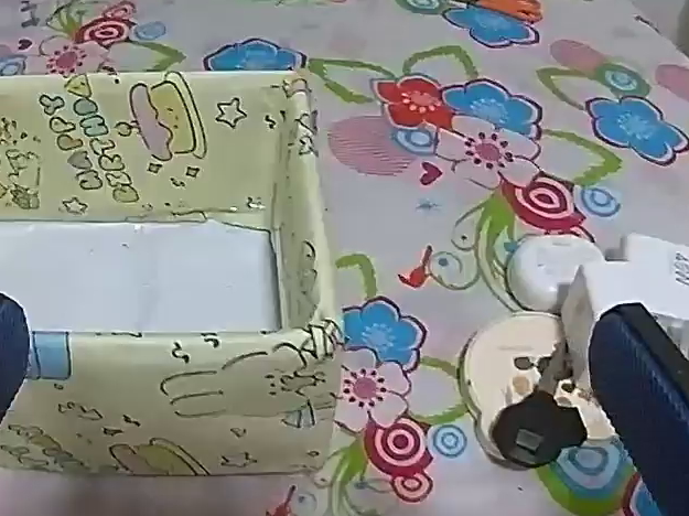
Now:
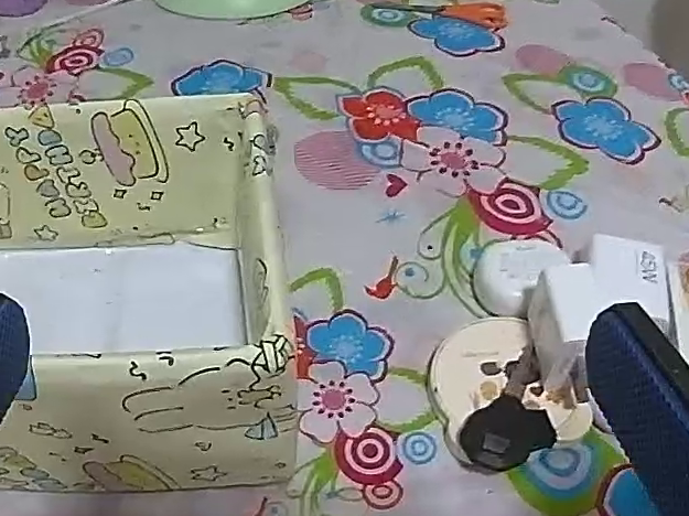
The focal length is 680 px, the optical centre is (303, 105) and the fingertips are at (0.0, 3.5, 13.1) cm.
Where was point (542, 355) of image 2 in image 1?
[575, 351]
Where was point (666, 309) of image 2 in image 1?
out of view
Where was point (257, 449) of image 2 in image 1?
[292, 436]
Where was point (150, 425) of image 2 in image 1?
[186, 408]
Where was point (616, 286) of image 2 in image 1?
[647, 285]
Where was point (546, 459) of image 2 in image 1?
[575, 457]
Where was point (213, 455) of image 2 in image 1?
[246, 442]
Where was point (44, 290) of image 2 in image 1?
[71, 265]
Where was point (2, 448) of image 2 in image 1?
[27, 427]
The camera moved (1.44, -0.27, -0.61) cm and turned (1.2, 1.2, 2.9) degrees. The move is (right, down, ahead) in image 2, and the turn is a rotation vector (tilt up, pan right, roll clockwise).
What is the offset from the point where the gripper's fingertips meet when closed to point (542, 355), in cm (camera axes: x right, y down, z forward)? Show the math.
In image 1: (575, 351)
Lens distortion: too large to triangulate
Estimated depth ~ 28.6 cm
Right of the camera ~ 11.1 cm
Down from the camera ~ 11.6 cm
Offset = (right, down, depth) - fingertips = (11.1, 11.6, 28.6) - (0.0, 3.5, 13.1) = (11.1, 8.1, 15.5) cm
Would the fingertips close on that exact spot? no
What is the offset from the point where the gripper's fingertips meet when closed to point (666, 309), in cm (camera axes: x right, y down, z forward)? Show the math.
In image 1: out of view, so can't triangulate
Estimated depth ~ 29.2 cm
Right of the camera ~ 18.0 cm
Down from the camera ~ 10.1 cm
Offset = (right, down, depth) - fingertips = (18.0, 10.1, 29.2) - (0.0, 3.5, 13.1) = (18.0, 6.6, 16.1) cm
Would the fingertips close on that exact spot? no
